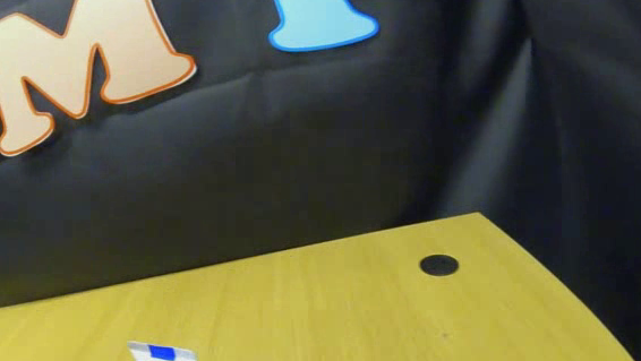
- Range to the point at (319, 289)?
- approximately 46.6 cm
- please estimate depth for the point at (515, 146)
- approximately 64.7 cm
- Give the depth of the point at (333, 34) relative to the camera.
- approximately 57.0 cm
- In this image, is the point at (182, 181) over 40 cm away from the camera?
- yes
